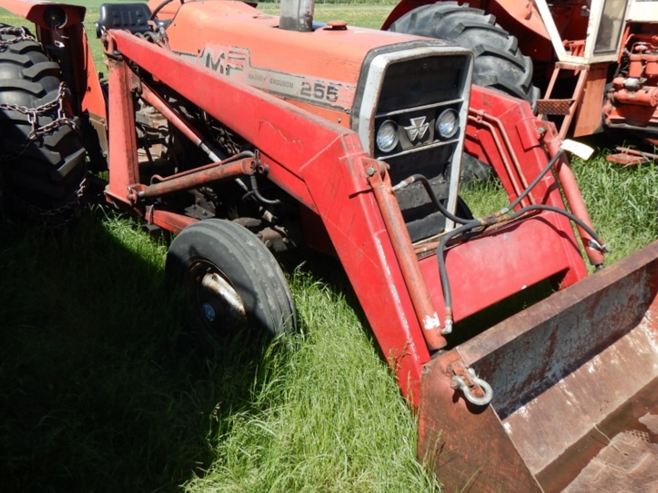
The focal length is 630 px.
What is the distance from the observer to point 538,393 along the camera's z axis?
255 centimetres

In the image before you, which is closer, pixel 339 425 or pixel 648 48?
pixel 339 425

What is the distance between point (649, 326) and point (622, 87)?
240cm

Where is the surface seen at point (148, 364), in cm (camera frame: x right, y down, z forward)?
(-80, 53, 279)

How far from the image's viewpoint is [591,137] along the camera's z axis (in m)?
5.38

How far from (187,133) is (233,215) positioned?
516 mm

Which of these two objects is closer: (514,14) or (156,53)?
(156,53)

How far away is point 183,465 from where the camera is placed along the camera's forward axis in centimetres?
226

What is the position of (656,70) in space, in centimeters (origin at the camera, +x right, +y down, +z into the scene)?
(229, -124, 453)

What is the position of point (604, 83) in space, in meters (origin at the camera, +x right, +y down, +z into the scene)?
(2.06, -1.22, 4.81)

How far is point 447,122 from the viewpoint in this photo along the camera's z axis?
9.19 ft

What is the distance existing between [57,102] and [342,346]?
1.96 meters

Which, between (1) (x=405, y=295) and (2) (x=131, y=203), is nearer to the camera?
(1) (x=405, y=295)

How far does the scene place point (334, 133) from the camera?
2258 mm

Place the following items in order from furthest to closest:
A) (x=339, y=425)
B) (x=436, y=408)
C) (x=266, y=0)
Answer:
(x=266, y=0) > (x=339, y=425) > (x=436, y=408)

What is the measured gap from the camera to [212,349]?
2832mm

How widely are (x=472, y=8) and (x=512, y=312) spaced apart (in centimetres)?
234

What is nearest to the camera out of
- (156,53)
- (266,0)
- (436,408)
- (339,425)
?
(436,408)

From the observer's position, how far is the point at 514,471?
1856mm

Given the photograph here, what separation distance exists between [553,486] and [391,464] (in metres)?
0.57

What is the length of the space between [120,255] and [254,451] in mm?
1685

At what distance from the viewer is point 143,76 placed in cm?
339

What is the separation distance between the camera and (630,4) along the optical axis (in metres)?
4.56
